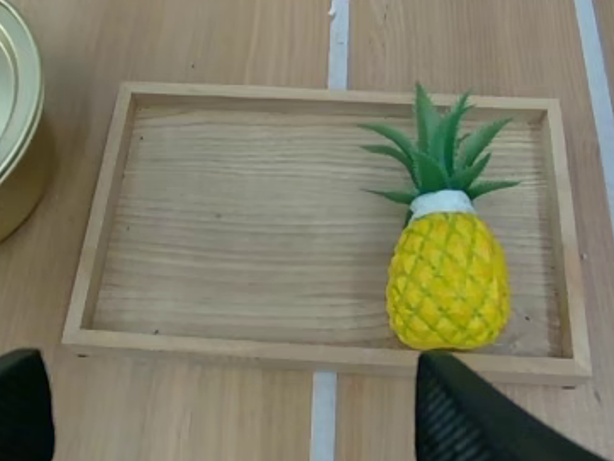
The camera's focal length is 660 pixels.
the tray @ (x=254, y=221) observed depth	372 mm
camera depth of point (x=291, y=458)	331 mm
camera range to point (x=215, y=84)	419 mm
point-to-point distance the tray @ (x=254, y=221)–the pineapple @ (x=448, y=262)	120 mm
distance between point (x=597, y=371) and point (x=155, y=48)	327 mm
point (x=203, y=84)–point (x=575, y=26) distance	245 mm
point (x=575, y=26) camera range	424 mm
